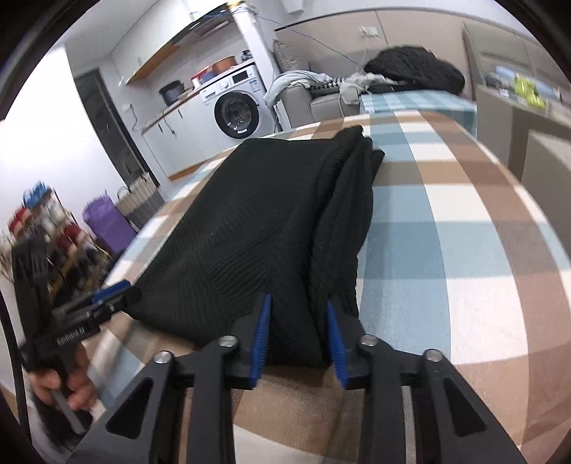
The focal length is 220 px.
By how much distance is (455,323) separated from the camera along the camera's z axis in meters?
0.108

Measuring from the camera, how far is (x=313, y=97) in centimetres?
150.9

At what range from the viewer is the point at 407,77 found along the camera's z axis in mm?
1081

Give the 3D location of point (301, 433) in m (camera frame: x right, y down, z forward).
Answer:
(0.003, 0.106, 0.092)

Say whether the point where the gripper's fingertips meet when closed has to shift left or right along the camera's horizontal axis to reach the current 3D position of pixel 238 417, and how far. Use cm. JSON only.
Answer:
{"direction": "left", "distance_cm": 4.0}

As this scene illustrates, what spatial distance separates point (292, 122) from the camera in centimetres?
159.6

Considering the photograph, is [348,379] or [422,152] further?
[422,152]

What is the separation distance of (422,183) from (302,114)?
1.642 meters

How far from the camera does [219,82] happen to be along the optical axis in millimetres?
1533

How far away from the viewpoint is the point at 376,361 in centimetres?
6.6

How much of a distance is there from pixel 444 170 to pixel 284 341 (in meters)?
0.269

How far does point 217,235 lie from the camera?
0.720 ft

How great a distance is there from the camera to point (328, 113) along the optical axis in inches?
57.61

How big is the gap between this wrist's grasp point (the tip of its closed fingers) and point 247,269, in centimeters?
5.9

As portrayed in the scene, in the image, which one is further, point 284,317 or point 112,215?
point 112,215

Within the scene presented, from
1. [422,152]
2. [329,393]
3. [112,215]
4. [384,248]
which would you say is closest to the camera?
[329,393]

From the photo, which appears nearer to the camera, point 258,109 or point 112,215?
point 112,215

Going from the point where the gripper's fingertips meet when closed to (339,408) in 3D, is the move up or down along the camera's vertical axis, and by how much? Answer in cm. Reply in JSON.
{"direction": "down", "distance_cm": 5.4}

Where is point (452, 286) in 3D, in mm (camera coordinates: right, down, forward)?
(111, 27, 126)

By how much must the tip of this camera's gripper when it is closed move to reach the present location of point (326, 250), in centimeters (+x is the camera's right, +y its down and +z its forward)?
(1.7, -3.5, 0.8)

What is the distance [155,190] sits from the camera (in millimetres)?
1388

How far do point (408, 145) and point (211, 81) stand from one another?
2.198 meters

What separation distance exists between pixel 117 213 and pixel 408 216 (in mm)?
1799

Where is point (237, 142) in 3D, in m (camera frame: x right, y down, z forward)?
(-0.631, -1.118, 2.067)

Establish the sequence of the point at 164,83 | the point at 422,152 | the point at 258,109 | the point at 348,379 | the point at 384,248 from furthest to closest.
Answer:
the point at 164,83 > the point at 258,109 > the point at 422,152 > the point at 384,248 > the point at 348,379

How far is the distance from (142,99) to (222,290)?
364.0 centimetres

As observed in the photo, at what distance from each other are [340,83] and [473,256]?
73.91 inches
